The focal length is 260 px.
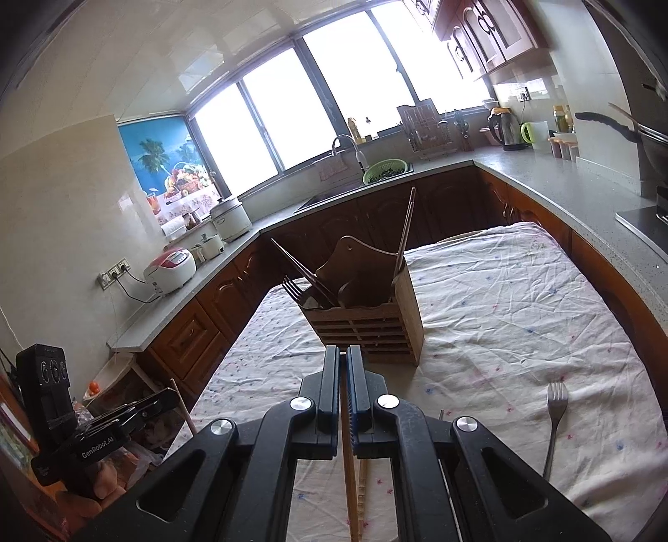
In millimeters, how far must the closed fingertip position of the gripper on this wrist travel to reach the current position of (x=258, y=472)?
87

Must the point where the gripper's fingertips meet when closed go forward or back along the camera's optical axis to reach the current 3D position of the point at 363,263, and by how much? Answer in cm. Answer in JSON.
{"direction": "forward", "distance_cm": 22.0}

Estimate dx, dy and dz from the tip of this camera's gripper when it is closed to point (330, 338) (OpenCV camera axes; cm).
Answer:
(-1.4, 4.2, 25.0)

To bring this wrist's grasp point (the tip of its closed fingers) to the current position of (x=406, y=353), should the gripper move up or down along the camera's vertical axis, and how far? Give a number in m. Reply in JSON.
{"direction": "down", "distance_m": 0.055}

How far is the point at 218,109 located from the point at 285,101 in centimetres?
73.2

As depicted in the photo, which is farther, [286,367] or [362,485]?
[286,367]

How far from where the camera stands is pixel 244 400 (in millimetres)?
412

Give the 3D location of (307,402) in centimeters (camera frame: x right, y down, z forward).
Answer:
(-1.0, 3.6, 7.5)

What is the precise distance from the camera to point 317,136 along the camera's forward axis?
1.910m

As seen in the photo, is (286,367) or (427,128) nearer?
(286,367)

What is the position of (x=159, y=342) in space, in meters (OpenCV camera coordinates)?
(-0.769, 0.240, 0.884)

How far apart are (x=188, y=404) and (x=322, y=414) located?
1.267 m

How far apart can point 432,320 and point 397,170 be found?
4.536 feet

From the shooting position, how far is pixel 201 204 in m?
2.035

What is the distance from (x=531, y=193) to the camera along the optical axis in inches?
21.55

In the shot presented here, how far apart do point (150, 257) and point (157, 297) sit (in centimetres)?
29.2

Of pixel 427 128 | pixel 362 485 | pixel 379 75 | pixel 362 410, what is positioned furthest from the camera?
pixel 379 75

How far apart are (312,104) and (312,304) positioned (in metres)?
2.088

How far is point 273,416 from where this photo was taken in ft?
0.221

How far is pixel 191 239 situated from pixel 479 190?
1.987 metres

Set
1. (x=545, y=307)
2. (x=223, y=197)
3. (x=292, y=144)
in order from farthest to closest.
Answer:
(x=223, y=197)
(x=292, y=144)
(x=545, y=307)

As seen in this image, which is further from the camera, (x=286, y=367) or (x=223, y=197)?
(x=223, y=197)

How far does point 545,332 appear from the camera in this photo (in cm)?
27.0

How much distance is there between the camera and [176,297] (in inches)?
43.95

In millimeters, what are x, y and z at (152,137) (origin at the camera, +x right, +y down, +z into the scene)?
(-1628, -1300, 1508)

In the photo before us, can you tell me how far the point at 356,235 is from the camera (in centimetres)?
153.6

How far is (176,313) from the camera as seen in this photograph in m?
1.005
